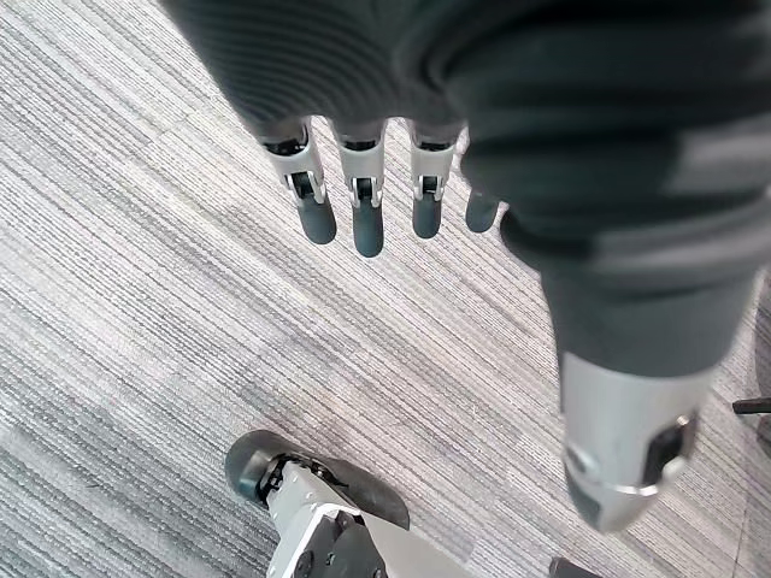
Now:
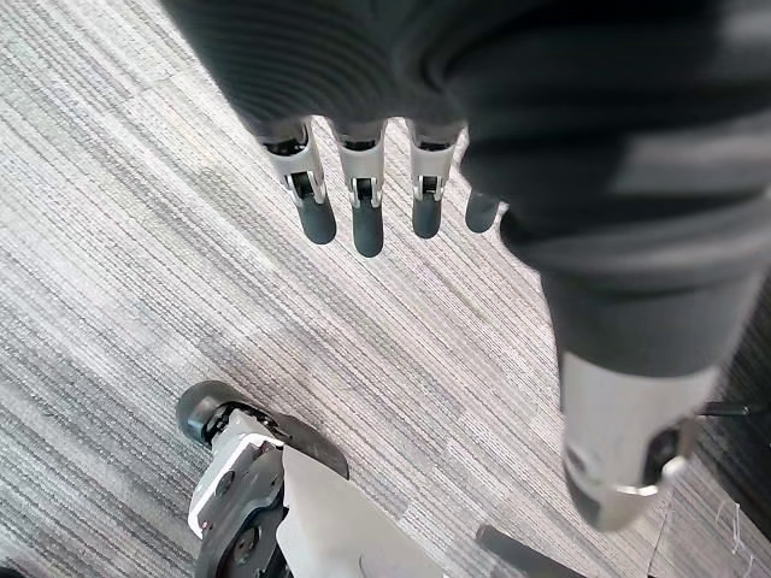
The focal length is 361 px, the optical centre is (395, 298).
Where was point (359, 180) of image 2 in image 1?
on the gripper
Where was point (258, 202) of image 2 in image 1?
[287, 236]
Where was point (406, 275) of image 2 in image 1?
[443, 294]
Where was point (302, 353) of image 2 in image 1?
[347, 390]
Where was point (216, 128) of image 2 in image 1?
[238, 164]
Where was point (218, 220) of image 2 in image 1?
[249, 260]
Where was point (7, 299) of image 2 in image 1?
[42, 366]
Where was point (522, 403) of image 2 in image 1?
hidden
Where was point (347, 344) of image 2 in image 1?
[391, 376]
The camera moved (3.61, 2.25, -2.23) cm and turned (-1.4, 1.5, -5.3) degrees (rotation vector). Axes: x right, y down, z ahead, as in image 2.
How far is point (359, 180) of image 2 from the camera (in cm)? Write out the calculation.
In image 1: it moves with the camera, so can't triangulate
Depth ≈ 12.2 cm
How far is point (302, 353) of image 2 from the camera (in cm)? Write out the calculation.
In image 1: (347, 390)
Lens distortion: small
Corrected for the turn = (347, 390) rotated by (1.4, -1.5, 5.3) degrees = (330, 376)
Parallax in x = 330 - 302 = 28 px
Pixels from centre = 330 - 395 = -65 px
Depth = (focal length · move right - pixels from centre · move ahead) / parallax = (361 · 3.61 - (-65) · (-2.23)) / 28 = (1303.21 - 144.95) / 28 = 1158.26 / 28 = 41.4 cm
